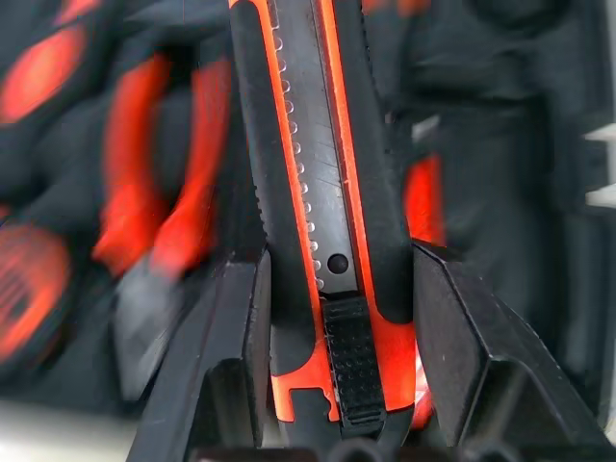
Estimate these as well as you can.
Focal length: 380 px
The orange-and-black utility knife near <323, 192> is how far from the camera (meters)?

The z-distance from the camera to the orange-and-black utility knife near <323, 192> is 0.098 m.

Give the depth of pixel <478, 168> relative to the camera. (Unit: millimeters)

Pixel <478, 168> is at a depth of 156 mm.

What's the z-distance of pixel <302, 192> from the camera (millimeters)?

Measured from the camera, pixel <302, 192> is 97 mm away.

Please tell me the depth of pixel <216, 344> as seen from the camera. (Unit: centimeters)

The z-distance from the camera to pixel <216, 344> is 6.3 cm.

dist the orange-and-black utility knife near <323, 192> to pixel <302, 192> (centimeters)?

In the real scene, the orange-and-black utility knife near <323, 192> and pixel <302, 192> are separated by 0.5 cm, point to point.

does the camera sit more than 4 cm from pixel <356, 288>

Yes

